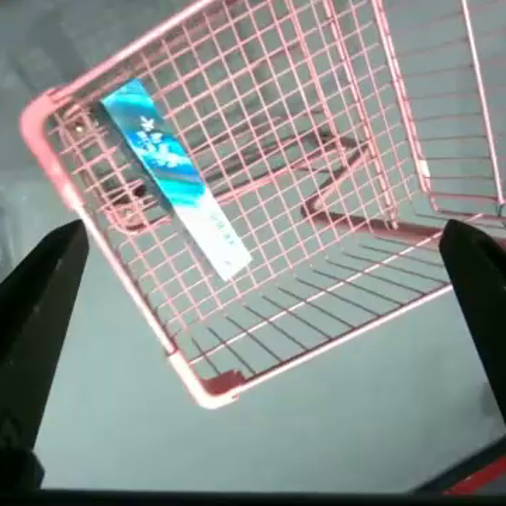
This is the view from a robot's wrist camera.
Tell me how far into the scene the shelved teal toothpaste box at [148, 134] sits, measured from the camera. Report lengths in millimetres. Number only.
420

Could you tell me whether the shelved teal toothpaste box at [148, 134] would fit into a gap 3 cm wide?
no

